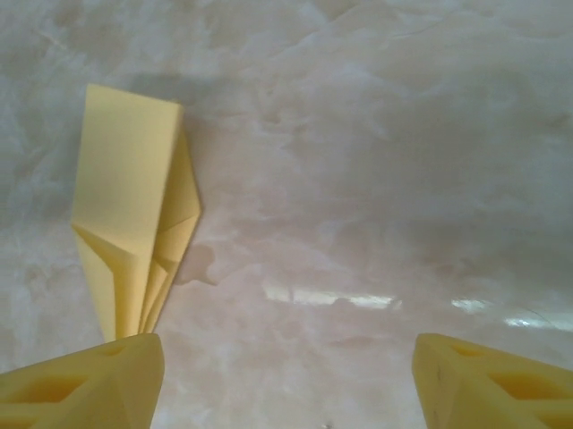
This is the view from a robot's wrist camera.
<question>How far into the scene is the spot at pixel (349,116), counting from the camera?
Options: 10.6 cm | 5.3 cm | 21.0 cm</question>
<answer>21.0 cm</answer>
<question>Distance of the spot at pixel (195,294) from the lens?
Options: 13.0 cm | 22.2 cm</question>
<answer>22.2 cm</answer>
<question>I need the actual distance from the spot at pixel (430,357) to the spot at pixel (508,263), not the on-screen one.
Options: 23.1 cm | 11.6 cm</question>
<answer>11.6 cm</answer>
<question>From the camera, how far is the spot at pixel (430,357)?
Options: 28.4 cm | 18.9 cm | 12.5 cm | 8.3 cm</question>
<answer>8.3 cm</answer>
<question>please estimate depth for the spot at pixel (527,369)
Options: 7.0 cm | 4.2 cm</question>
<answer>7.0 cm</answer>
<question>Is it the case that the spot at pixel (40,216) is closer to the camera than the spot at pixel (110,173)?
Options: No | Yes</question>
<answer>No</answer>
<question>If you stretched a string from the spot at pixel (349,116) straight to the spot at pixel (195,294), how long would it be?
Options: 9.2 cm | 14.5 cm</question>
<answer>14.5 cm</answer>
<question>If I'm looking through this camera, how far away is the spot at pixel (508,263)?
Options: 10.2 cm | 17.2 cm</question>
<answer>17.2 cm</answer>
